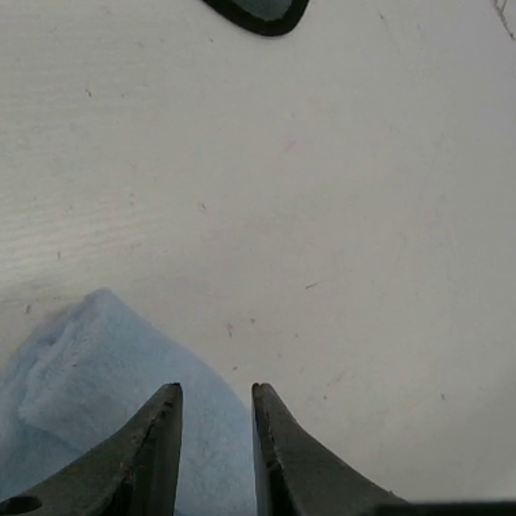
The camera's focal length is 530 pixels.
the blue towel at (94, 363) ahead of fingertips along the tool axis	1.9 in
the blue towel left-right relation to gripper	left
